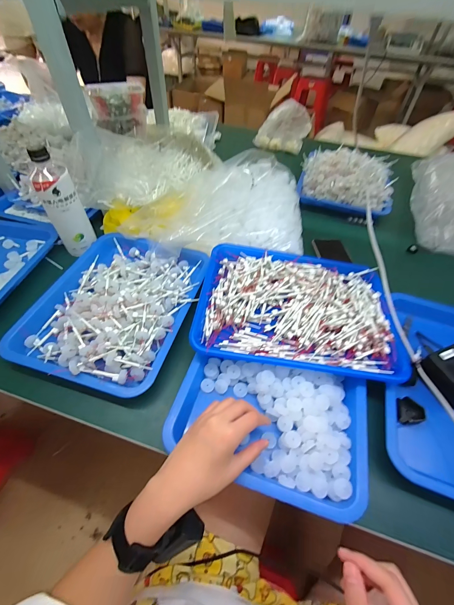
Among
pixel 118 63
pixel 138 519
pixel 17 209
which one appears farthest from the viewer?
pixel 118 63

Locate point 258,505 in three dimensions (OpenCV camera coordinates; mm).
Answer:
(57, 364, 470)

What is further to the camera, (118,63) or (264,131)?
(118,63)

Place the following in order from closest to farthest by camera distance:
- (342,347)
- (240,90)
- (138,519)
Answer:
(138,519) → (342,347) → (240,90)

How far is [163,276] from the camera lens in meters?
0.53

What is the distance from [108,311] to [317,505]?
396 mm

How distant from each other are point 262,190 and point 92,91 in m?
0.66

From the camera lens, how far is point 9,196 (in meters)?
0.66

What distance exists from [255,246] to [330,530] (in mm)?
797

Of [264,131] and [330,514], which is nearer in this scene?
[330,514]

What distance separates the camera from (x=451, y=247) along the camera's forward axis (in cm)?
62.1

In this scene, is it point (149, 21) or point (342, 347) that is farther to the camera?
point (149, 21)

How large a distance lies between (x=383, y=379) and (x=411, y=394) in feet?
0.25

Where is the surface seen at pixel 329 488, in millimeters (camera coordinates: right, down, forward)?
(126, 229, 322)

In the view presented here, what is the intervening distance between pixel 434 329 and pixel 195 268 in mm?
480

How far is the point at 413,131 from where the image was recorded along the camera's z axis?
2.02 m

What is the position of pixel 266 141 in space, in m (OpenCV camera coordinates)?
(0.150, -0.608, 0.988)

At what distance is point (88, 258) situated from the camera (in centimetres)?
54.5

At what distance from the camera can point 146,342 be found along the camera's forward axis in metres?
0.42

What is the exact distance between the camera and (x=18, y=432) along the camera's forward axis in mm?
965

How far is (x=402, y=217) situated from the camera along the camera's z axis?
0.72m

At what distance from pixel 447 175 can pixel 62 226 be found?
0.96 m

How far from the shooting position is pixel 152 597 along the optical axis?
1.211ft
